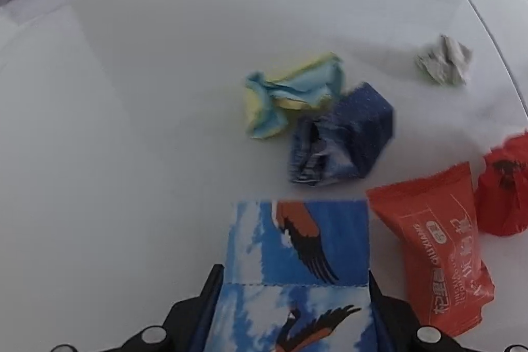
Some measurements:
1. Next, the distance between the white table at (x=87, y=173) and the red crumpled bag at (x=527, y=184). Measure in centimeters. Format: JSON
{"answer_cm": 22.5}
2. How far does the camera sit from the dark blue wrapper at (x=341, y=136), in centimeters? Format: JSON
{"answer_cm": 14.0}
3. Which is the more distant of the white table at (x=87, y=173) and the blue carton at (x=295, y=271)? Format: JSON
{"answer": "white table"}
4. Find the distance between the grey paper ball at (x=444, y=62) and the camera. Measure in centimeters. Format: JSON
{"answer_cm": 17.4}
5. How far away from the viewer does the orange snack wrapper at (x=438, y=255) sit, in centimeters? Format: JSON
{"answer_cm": 11.8}
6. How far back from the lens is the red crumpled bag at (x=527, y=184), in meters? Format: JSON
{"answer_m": 0.115}
